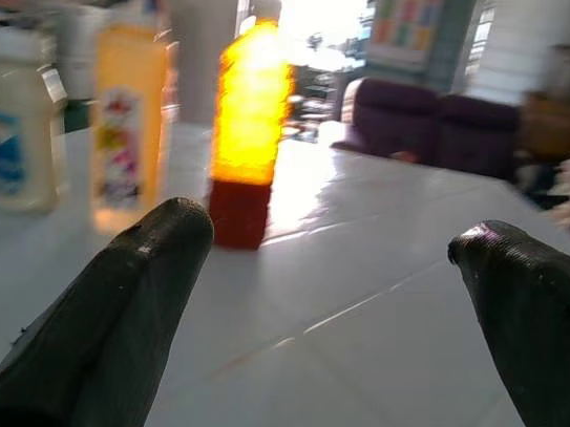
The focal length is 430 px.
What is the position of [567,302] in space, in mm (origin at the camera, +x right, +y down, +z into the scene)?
(44, 14, 65)

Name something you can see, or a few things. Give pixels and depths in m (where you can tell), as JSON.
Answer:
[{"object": "juice bottle", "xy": [246, 125], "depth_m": 0.320}, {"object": "purple sofa", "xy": [421, 125]}]

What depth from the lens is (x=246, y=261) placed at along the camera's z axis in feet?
1.072

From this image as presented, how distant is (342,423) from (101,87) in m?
0.258

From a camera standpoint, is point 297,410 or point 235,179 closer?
point 297,410

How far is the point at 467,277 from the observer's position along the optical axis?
0.312ft

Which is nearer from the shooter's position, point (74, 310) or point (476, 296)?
point (74, 310)

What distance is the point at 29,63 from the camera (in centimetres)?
31.2

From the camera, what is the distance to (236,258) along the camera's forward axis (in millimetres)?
330

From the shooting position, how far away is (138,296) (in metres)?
0.065

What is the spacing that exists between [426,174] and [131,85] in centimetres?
56.4

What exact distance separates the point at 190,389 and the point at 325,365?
0.073 meters

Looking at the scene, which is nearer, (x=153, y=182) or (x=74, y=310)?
(x=74, y=310)

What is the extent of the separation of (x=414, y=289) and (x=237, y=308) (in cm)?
14.3

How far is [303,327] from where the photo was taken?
0.843ft

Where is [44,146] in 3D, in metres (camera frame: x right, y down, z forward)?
(-0.188, -0.053, 0.334)

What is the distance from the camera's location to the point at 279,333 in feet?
0.816

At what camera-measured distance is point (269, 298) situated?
0.283 metres
